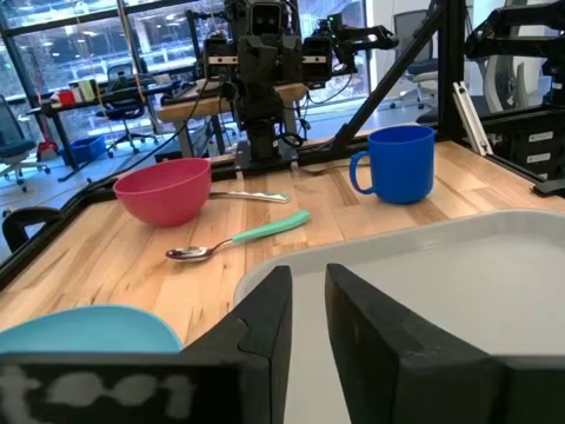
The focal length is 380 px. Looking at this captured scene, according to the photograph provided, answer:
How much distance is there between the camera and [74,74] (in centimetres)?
438.4

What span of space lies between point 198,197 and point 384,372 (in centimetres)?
52.9

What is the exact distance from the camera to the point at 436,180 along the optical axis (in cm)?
58.2

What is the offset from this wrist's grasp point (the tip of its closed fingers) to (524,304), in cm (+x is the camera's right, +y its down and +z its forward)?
(19.6, 5.8, 21.2)

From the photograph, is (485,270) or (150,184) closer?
(485,270)

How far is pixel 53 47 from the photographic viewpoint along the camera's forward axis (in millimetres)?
4275

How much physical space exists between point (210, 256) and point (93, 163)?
4250 millimetres

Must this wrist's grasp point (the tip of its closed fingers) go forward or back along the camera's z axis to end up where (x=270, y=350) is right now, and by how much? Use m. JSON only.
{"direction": "back", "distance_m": 0.049}

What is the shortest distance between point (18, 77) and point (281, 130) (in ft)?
16.23

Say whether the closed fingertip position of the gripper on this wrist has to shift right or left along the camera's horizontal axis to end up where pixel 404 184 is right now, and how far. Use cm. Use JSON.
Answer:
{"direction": "right", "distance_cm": 15.3}

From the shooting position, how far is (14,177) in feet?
14.37

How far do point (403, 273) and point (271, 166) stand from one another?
16.04 inches

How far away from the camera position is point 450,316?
1.063ft

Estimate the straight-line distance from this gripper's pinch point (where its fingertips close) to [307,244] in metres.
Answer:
0.37

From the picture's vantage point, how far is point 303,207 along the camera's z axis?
0.57 m

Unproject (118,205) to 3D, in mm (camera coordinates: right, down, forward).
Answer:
(-315, -12, 723)

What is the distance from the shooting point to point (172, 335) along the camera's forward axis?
0.31 metres

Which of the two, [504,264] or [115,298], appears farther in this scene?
[115,298]

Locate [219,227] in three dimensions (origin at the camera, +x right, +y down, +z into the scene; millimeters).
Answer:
(-93, 23, 560)

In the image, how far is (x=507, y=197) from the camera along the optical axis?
1.632ft

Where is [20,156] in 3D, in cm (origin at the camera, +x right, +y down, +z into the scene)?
(-297.3, -63.4, 424.0)

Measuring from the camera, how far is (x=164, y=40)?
4.17 m

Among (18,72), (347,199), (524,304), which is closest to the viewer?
(524,304)

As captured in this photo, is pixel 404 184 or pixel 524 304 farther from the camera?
pixel 404 184

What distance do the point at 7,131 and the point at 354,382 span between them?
5.22m

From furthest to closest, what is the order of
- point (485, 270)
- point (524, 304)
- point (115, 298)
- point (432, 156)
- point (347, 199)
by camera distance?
point (347, 199), point (432, 156), point (115, 298), point (485, 270), point (524, 304)

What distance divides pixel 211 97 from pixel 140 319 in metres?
1.64
